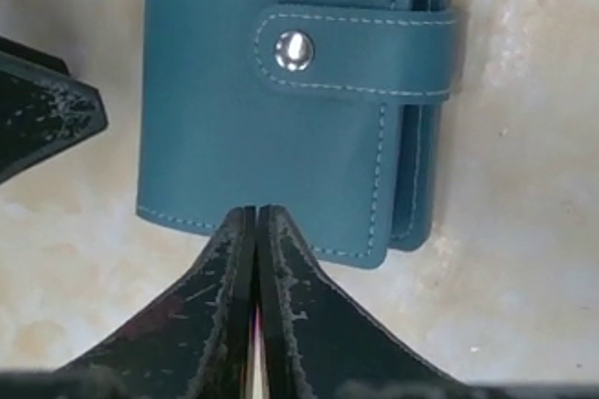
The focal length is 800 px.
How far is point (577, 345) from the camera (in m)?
0.192
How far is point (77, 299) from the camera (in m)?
0.254
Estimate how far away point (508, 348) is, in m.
0.199
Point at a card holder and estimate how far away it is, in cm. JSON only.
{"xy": [303, 26], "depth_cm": 18.7}
